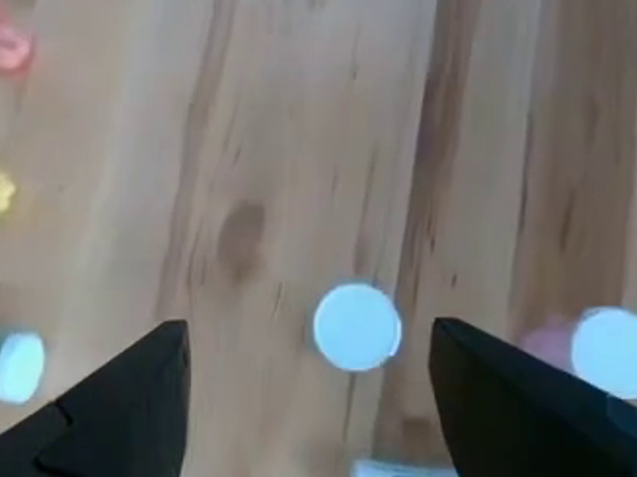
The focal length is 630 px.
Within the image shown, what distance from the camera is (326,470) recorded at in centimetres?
24.6

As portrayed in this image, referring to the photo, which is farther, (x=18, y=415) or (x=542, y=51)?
(x=542, y=51)

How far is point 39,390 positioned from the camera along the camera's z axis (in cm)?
24.9

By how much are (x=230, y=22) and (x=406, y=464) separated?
20.2cm

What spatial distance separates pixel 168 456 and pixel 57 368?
186 millimetres

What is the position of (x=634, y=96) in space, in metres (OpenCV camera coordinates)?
(0.132, -0.060, 0.278)

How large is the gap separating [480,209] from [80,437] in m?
0.226

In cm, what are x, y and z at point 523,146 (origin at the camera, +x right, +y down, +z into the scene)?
(8.5, -3.8, 27.3)

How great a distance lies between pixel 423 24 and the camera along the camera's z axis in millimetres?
283

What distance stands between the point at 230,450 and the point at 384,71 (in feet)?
0.564

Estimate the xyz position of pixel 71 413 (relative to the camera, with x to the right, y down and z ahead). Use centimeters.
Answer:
(-2.8, 2.0, 6.8)

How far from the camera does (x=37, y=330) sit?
0.253m

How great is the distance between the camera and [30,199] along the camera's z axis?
0.865 feet

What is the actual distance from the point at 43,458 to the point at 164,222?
21.0 cm

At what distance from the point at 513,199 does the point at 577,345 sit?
0.287 feet

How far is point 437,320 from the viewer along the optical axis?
0.115 m

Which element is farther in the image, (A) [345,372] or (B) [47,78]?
(B) [47,78]

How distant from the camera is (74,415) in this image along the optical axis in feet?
0.222

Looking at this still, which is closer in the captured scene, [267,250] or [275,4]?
[267,250]

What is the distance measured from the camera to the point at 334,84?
0.908 feet

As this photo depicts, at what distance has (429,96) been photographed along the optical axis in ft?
0.907
